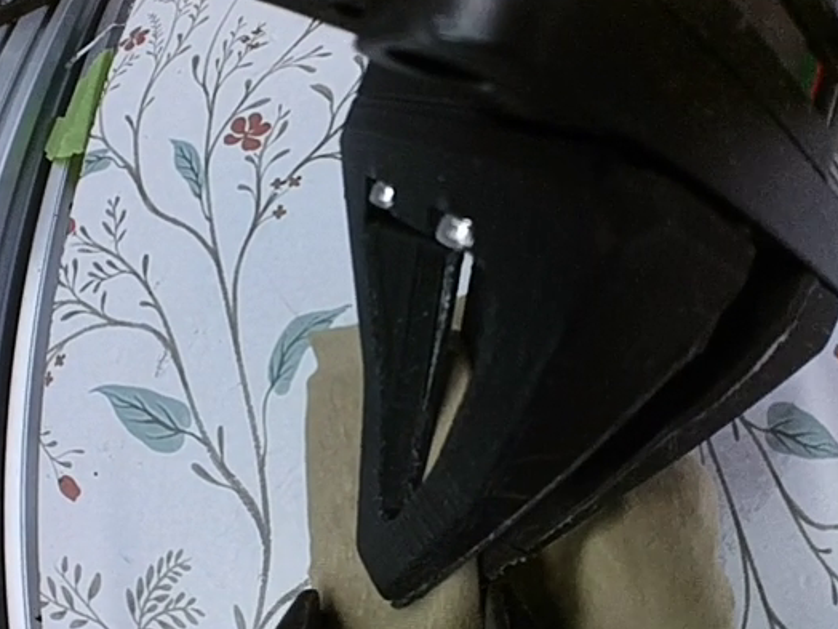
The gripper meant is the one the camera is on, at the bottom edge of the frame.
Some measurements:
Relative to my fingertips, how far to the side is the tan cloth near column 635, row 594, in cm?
right 4.4

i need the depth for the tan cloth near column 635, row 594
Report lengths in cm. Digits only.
8.9

